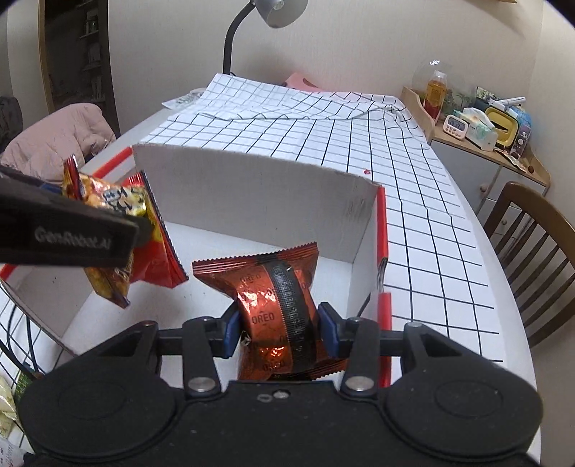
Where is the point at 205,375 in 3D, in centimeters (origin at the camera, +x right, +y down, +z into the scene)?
(-2.0, 3.4, 6.0)

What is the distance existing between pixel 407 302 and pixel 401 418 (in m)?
0.254

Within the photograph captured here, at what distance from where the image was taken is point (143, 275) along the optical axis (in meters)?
0.172

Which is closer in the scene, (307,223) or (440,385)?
(440,385)

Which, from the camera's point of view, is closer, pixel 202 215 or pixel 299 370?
pixel 299 370

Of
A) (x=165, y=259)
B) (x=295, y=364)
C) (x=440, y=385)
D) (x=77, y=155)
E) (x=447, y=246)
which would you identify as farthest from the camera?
(x=77, y=155)

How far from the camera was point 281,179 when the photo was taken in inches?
9.99

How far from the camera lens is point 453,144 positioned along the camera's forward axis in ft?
2.044

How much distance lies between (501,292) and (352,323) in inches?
13.32

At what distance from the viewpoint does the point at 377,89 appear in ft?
2.758

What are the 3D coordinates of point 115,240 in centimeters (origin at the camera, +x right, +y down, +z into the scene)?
(-7.8, -0.2, 10.8)

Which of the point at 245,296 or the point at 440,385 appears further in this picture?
the point at 245,296

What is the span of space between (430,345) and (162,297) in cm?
24.5

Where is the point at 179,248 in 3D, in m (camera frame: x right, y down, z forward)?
(-0.121, 0.005, 0.297)

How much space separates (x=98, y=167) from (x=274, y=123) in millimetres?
415

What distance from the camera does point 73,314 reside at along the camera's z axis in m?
0.212

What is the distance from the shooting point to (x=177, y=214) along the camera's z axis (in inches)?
12.29

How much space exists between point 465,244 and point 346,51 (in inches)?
31.93

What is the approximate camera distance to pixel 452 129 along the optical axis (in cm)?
64.6

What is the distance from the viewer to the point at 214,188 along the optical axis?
277mm

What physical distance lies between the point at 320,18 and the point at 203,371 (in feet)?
3.440

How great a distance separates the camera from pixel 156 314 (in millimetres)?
236

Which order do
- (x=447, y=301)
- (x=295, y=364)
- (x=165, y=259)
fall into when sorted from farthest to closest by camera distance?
(x=447, y=301)
(x=165, y=259)
(x=295, y=364)
